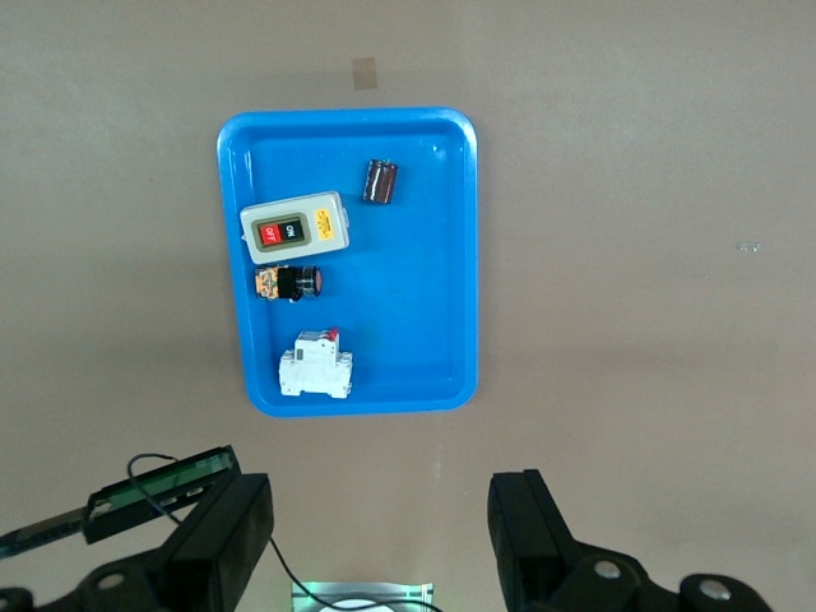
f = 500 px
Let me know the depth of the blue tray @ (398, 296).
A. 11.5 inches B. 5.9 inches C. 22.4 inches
C

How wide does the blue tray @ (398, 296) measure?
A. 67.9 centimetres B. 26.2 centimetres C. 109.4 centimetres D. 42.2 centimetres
B

